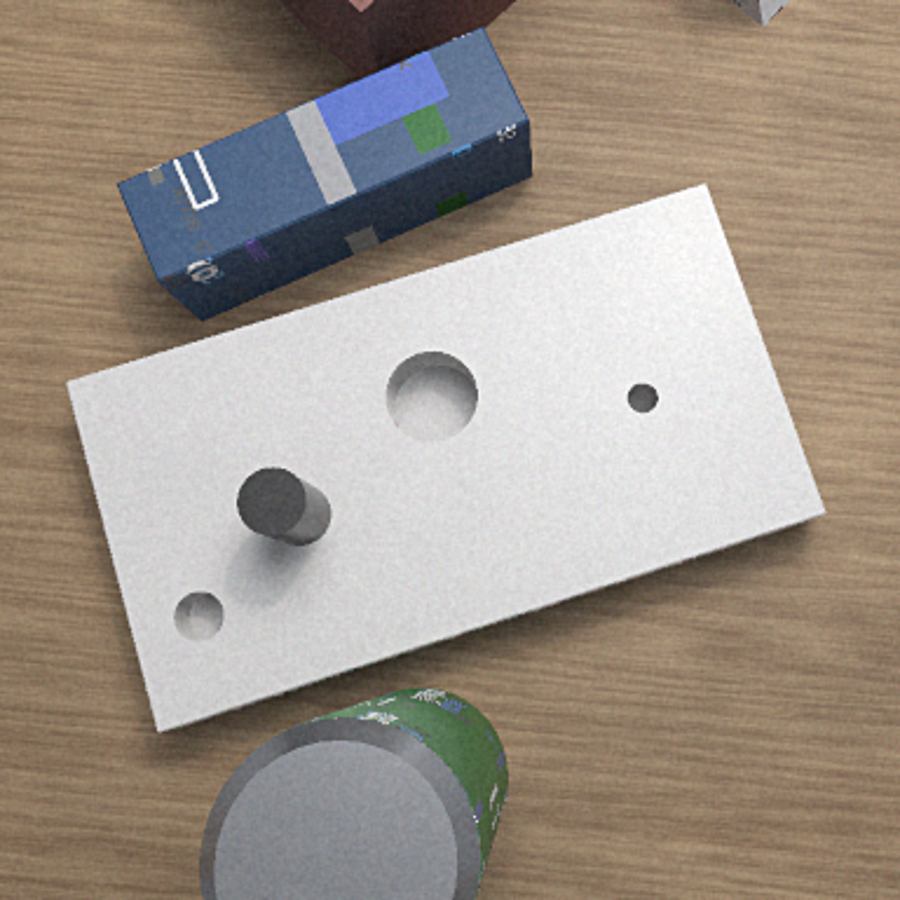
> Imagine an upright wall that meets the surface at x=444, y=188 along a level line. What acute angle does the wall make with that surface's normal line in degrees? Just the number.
90
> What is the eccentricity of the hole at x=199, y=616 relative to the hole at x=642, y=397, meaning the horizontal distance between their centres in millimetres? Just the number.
144
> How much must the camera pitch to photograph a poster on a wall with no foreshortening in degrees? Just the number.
79
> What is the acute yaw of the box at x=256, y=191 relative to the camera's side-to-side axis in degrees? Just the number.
24
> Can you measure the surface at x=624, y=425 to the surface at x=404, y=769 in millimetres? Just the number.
149
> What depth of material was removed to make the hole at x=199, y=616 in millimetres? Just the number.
14
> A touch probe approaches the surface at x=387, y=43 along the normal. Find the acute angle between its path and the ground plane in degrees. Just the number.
0
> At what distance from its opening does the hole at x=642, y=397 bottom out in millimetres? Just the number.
17
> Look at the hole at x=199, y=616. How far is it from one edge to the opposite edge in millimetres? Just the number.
14
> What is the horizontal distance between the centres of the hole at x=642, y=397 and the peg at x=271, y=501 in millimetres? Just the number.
106
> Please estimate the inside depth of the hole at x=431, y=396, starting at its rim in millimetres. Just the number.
19
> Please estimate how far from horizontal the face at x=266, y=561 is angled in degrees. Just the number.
0
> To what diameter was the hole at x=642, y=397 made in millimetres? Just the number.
9
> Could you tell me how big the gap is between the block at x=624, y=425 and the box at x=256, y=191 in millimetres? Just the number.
13
